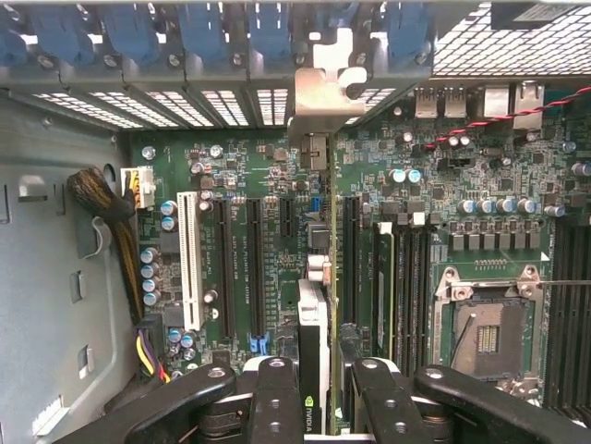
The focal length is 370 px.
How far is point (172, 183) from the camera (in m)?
0.229
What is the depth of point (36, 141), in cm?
14.7
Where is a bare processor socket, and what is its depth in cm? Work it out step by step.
Location: (485, 333)
Endpoints: (488, 301), (492, 379)
Size in pixels = √((492 − 488)² + (379 − 301)²) = 78 px
True size ≈ 5.6 cm
Depth = focal length × true size ÷ size in pixels = 370 × 5.6 ÷ 78 = 26.6 cm
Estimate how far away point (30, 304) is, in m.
0.142
